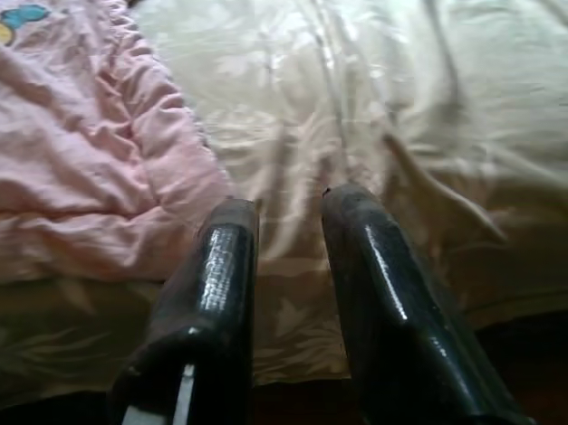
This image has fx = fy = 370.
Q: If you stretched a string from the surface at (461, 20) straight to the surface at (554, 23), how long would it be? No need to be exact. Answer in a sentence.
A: A straight line from the surface at (461, 20) to the surface at (554, 23) would be 0.09 meters long.
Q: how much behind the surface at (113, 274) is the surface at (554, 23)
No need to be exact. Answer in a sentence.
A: Depth-wise, the surface at (554, 23) exceeds the surface at (113, 274) by 0.14 meters.
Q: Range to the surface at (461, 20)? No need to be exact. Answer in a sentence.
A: From where the picture was taken, the surface at (461, 20) is about 0.38 meters away.
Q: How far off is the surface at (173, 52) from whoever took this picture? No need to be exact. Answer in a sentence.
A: The distance between the camera and the surface at (173, 52) comes out to 0.36 meters.
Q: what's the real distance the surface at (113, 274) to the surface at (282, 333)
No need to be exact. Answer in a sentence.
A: The segment joining the surface at (113, 274) and the surface at (282, 333) has a length of 0.14 meters.
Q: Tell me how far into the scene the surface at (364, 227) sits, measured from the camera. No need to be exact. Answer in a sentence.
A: The depth at the surface at (364, 227) is 0.07 meters.
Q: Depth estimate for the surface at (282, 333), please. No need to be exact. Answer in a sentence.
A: The surface at (282, 333) sits 0.30 meters from the camera.
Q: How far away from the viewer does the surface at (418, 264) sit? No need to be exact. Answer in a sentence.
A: In camera coordinates, the surface at (418, 264) has a depth of 0.06 meters.
